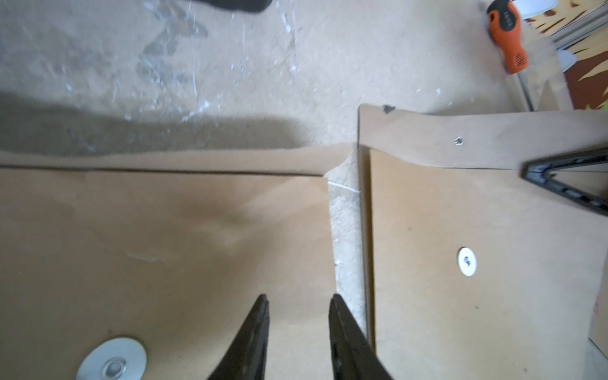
Operator: Give the sideways, vertical and forward/back distances from the fingertips to the white disc near (117, 360). I need it in cm.
Robot: 8.4 left, 2.2 down, 0.9 back
